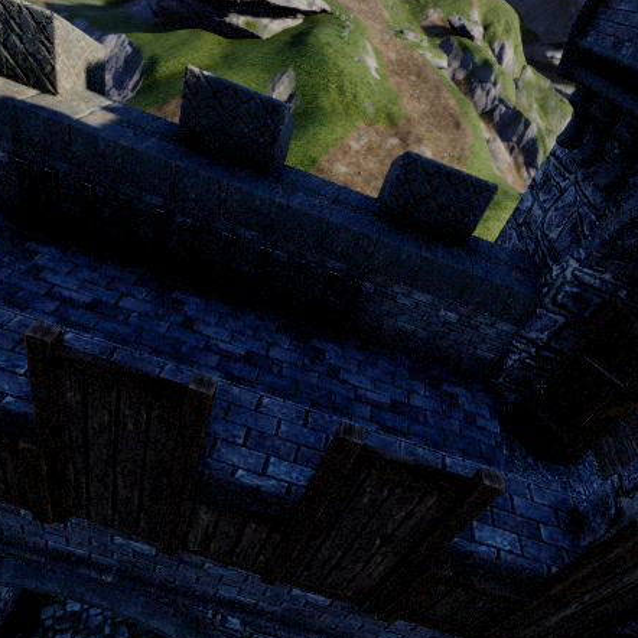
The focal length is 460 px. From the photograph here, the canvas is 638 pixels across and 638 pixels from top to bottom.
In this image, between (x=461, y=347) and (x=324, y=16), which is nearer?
(x=461, y=347)

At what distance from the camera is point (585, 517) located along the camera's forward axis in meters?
4.17

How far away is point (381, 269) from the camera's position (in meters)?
6.48

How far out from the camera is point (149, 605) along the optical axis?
6633 mm

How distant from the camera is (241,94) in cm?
604

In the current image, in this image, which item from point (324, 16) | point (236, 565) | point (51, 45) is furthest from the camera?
point (324, 16)

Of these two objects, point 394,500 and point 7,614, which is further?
point 7,614

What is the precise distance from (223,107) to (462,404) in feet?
17.4

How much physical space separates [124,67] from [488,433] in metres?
45.2

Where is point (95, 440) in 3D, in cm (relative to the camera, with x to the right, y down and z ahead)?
(-155, 86, 323)

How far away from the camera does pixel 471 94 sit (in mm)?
50902

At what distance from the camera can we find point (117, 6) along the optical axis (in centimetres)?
5117

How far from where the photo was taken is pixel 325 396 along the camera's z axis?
6.06 metres

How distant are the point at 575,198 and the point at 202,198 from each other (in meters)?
5.35

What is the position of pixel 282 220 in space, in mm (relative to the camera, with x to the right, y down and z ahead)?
(-484, -1321, 6281)

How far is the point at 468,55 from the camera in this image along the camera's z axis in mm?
52093

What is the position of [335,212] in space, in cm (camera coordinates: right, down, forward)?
(24, -144, 637)

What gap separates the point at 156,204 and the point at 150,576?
464 centimetres

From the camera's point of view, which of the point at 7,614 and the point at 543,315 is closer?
the point at 543,315

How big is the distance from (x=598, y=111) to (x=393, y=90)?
1513 inches

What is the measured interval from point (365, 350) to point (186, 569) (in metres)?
3.78

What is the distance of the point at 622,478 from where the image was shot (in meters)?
3.92

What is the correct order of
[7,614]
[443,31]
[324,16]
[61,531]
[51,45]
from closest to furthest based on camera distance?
[61,531], [51,45], [7,614], [324,16], [443,31]
